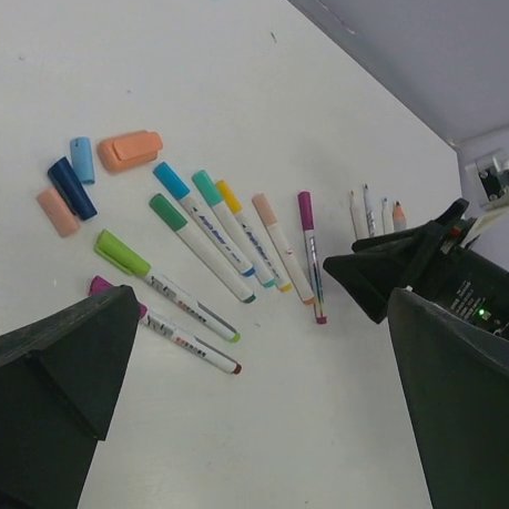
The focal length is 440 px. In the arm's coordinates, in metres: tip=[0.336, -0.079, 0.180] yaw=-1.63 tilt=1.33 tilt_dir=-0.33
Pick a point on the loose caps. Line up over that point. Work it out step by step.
Loose caps: pixel (129, 150)
Going straight down, the gripper lands at: (57, 332)
Gap right in the picture: about 0.021 m
Gap up in the picture: about 0.126 m
Picture right, in the arm's axes = (cos(yaw), sin(yaw)) = (cos(-1.63), sin(-1.63)) = (-0.059, -0.998)
Picture up, in the arm's axes = (-sin(yaw), cos(yaw)) = (0.998, -0.059)
Move = gap right * picture right + gap up * picture up = 0.021 * (-0.059, -0.998) + 0.126 * (0.998, -0.059) = (0.125, -0.028) m
Target = tip + move = (0.336, -0.079) + (0.125, -0.028) = (0.461, -0.107) m
Length of the move = sqrt(0.125^2 + (-0.028)^2) = 0.128 m
Already lined up (within 0.02 m)? 0.128 >= 0.02, so no
